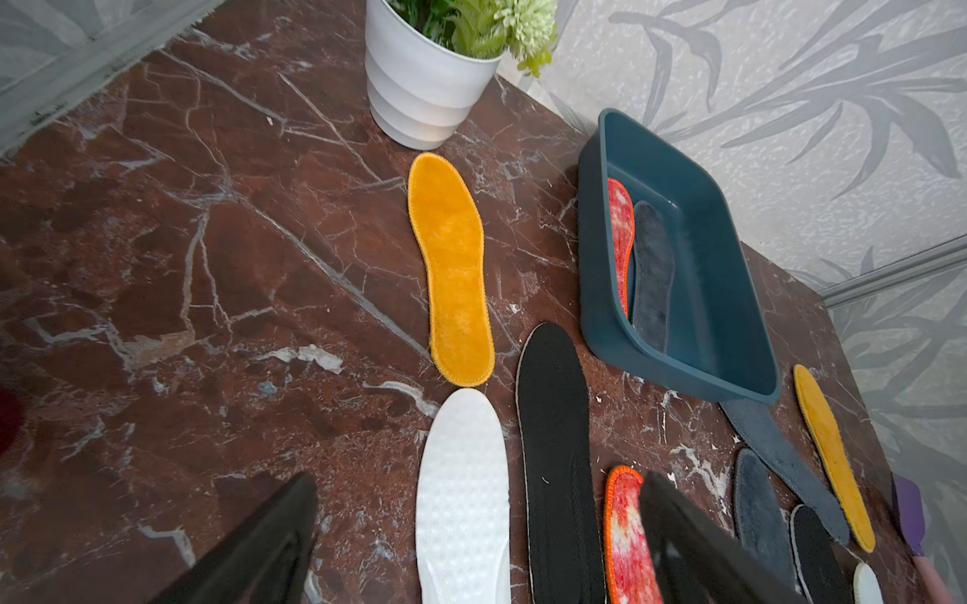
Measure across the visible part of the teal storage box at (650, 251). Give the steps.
True span ≈ 35.8 cm
Edges: (607, 109), (694, 396)
Apparent span = √((694 − 607)² + (396 − 109)²) = 300 px
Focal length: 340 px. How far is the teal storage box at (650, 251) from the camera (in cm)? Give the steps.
Distance from the camera = focal length × true span / apparent span = 340 × 35.8 / 300 = 40.6 cm
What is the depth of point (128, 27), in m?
0.330
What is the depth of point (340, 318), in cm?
26.3
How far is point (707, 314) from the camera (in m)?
0.472
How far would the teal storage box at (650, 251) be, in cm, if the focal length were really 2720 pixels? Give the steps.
Distance from the camera = focal length × true span / apparent span = 2720 × 35.8 / 300 = 324.6 cm
